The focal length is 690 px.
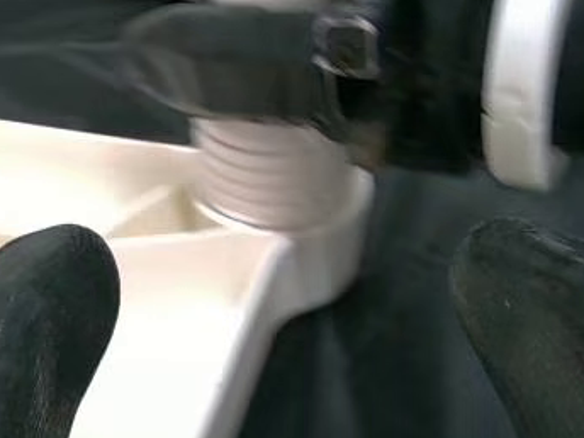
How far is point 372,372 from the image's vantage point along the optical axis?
0.204m

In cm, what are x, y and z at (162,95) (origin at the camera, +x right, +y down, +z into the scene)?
(-3.4, -3.3, 17.8)

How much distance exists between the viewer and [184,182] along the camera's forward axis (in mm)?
220

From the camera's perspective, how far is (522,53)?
0.407ft

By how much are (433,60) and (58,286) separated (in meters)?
0.085

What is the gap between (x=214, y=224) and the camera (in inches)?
8.32

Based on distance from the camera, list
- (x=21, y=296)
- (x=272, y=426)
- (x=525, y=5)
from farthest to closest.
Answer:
(x=272, y=426) > (x=525, y=5) > (x=21, y=296)

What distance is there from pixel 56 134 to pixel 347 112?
0.389ft

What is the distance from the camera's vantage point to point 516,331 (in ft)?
0.289

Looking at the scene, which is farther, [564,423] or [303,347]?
[303,347]

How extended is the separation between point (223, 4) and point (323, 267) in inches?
3.43

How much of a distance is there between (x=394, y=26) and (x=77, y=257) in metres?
0.078

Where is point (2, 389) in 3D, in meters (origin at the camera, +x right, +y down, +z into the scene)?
(-0.026, 0.016, 0.061)

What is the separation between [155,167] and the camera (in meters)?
0.221

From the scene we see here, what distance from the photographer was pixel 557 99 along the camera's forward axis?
0.127 metres

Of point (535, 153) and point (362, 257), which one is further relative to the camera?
point (362, 257)

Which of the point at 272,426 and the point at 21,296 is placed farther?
the point at 272,426

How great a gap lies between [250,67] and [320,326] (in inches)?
3.75

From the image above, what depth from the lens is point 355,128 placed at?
0.149 m

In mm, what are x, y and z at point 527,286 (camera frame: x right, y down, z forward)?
(28, 8, 84)

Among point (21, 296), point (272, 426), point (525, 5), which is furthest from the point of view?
point (272, 426)

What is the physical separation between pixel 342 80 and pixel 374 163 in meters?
0.024

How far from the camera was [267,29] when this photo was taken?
14.9 centimetres
